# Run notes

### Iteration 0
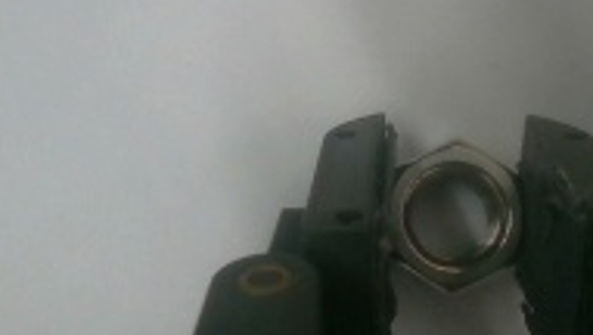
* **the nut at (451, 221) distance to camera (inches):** 3.7

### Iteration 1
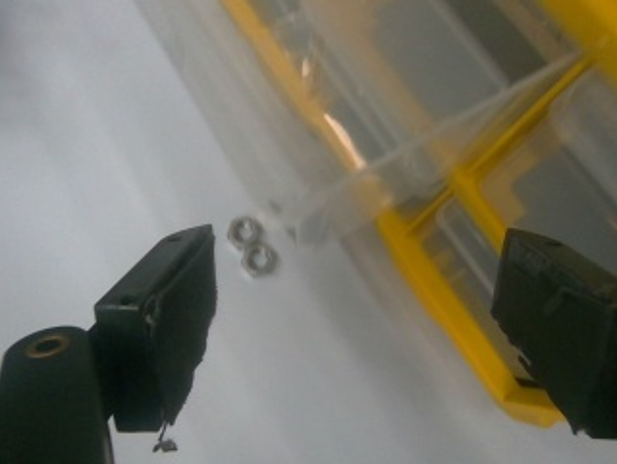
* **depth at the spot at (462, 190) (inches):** 7.8
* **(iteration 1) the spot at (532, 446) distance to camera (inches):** 10.9

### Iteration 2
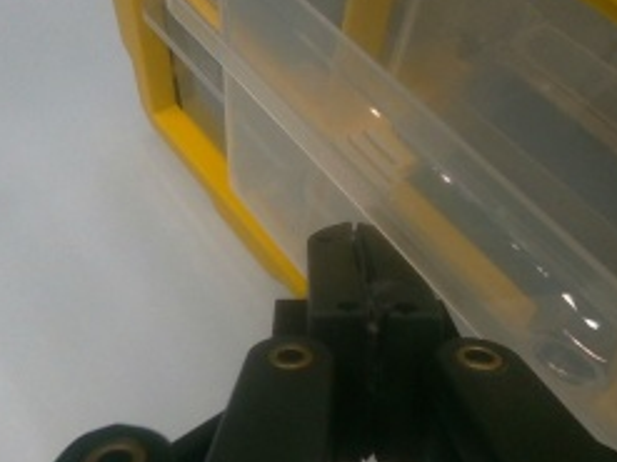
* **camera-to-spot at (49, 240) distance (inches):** 11.2
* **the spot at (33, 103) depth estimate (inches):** 13.1
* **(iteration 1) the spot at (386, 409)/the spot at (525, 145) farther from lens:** spot at (386, 409)
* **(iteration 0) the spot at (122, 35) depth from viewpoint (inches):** 4.7
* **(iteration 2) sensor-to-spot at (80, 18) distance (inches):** 14.8
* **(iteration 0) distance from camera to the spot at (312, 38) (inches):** 4.6
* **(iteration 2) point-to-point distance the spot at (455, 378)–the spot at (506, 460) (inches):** 0.6
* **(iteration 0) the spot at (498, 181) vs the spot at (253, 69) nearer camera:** spot at (498, 181)
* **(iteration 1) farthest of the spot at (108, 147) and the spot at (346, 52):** spot at (108, 147)
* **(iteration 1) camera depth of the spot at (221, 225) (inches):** 12.0
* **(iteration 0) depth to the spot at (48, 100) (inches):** 4.7
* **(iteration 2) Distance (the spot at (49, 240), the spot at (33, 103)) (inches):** 4.0
